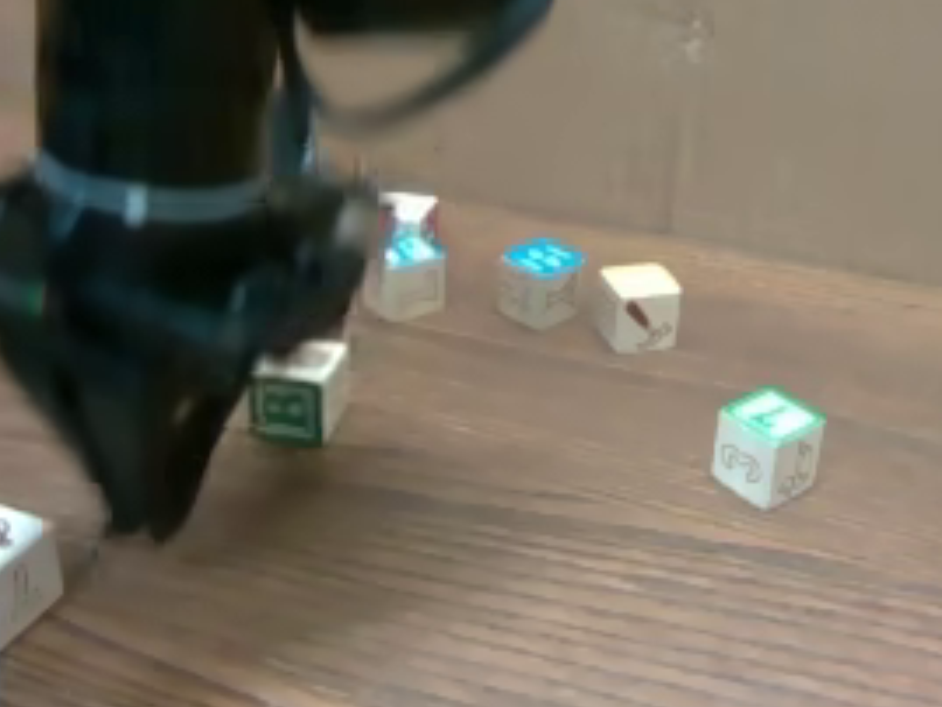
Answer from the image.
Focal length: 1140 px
To grasp the small cube seen at x=768, y=428, the gripper must open about 39 mm.
In this photo, of the wooden cube seen at x=537, y=285 and the teal-faced cube seen at x=309, y=418, the more distant one is the wooden cube.
The depth of the small cube seen at x=768, y=428 is 419 mm.
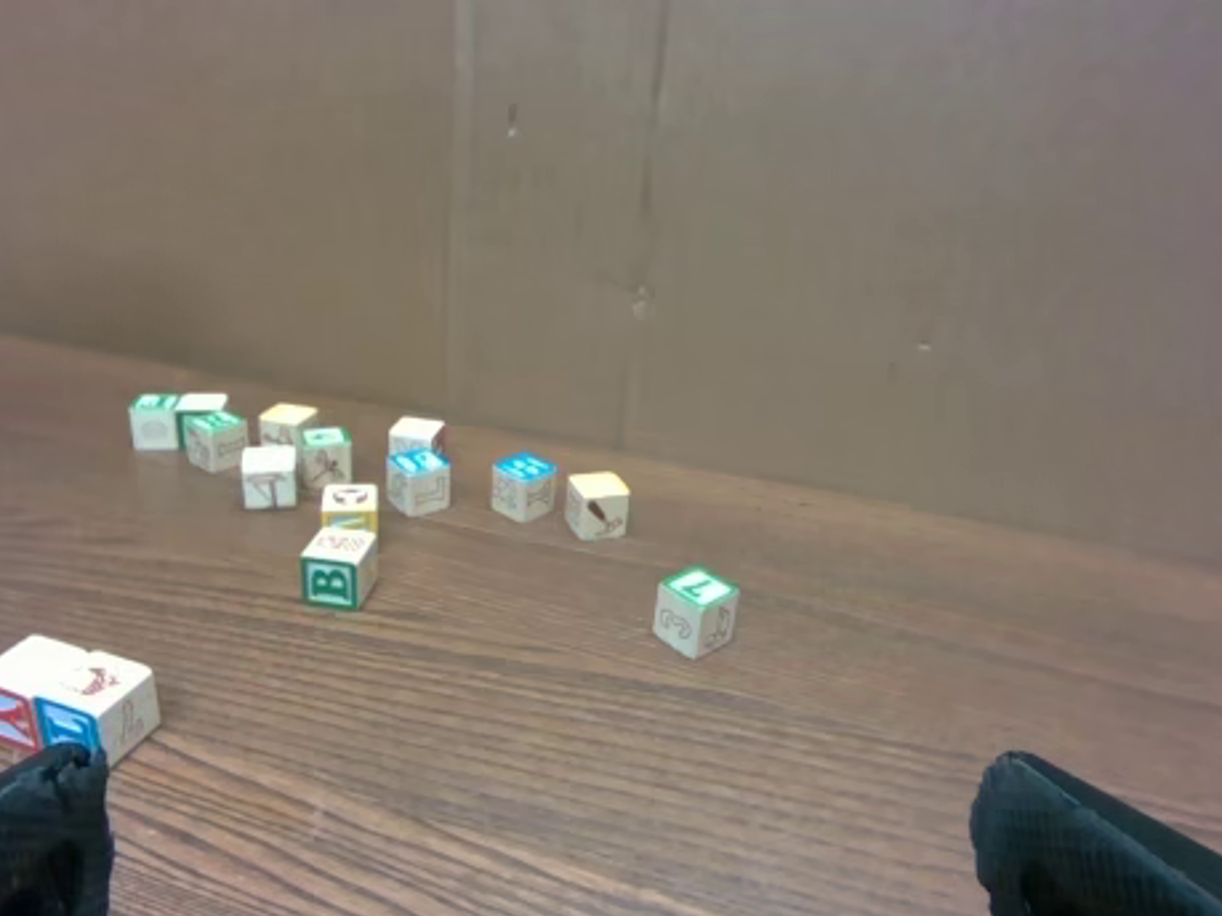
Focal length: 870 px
In this photo, of the small cube seen at x=696, y=597 and the wooden cube seen at x=597, y=491, the more distant one is the wooden cube.
The depth of the teal-faced cube seen at x=525, y=475 is 534 mm.
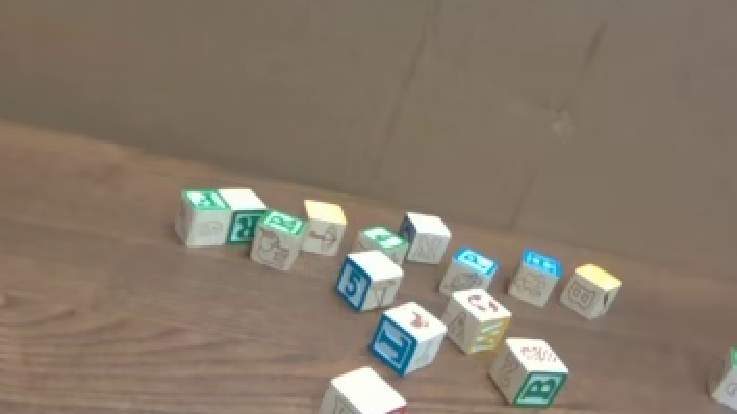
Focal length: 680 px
In this photo, of the wooden cube seen at x=411, y=331 and the teal-faced cube seen at x=202, y=219, the more distant one is the teal-faced cube.
